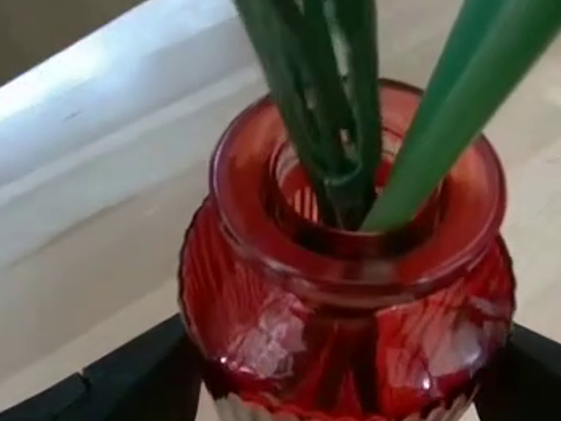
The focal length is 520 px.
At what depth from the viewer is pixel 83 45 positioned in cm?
30.4

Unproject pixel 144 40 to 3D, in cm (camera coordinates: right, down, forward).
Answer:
(-8.0, -9.9, 30.6)

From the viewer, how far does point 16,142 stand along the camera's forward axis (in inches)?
9.98

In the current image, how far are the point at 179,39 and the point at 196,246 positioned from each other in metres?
0.250

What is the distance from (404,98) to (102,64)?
250 mm

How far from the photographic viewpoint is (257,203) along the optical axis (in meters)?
0.073

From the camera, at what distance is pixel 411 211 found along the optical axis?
0.069 metres

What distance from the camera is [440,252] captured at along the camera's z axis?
0.068m

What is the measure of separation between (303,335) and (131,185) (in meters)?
0.180

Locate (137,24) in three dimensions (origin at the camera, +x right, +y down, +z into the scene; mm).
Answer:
(-87, -112, 317)

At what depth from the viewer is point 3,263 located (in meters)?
0.209

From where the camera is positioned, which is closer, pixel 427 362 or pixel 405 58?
pixel 427 362

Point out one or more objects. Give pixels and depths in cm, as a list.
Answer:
- red vase [343,310]: 7.0 cm

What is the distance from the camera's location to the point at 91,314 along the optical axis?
0.194 metres

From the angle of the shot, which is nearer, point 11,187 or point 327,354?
point 327,354

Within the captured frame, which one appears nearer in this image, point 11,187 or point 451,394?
point 451,394

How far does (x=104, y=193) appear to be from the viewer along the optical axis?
0.762 ft
